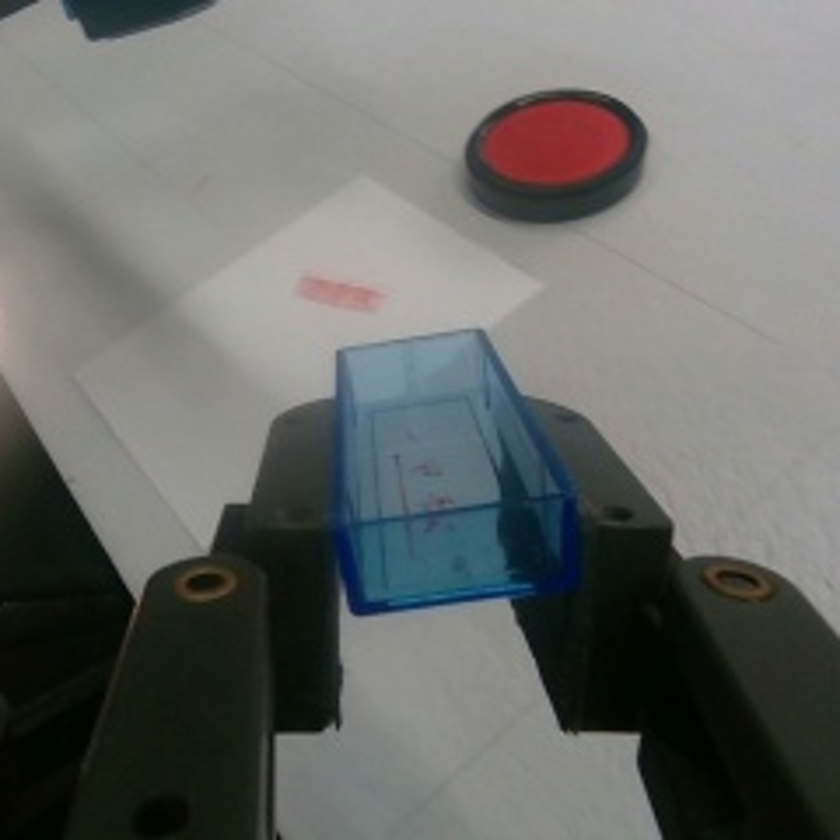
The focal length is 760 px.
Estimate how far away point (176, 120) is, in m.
0.387
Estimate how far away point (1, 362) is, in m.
0.304
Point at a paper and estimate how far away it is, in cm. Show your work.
Pixel: (365, 274)
Edges: (139, 460), (442, 227)
Size in the image = √((442 − 139)² + (460 − 227)²) = 382 px
True size ≈ 14.3 cm
Distance = focal length × true size / size in the image = 760 × 14.3 / 382 = 28.5 cm
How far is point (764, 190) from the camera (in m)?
0.273
